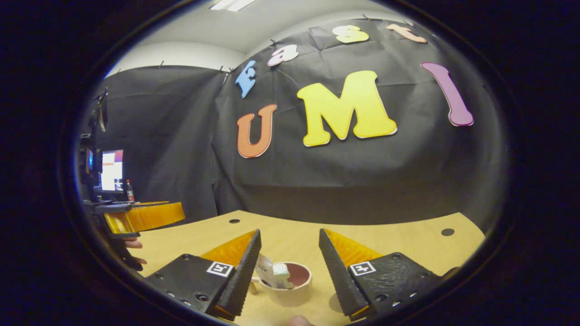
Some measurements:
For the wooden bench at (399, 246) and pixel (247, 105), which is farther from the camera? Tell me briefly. It's pixel (247, 105).
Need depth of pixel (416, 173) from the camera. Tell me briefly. I'd estimate 12.9 in.
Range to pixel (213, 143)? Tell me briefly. 38.7 in, roughly.
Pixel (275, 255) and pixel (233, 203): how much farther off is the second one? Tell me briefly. Around 20.3 in deeper.
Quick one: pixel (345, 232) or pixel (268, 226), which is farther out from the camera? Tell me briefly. The more distant is pixel (268, 226).
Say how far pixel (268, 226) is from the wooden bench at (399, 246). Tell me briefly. Best guess: 20.1 in.
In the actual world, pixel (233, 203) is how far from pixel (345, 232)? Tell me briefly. The distance is about 27.8 in.
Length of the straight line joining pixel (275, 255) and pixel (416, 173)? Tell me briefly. About 20.1 in apart.
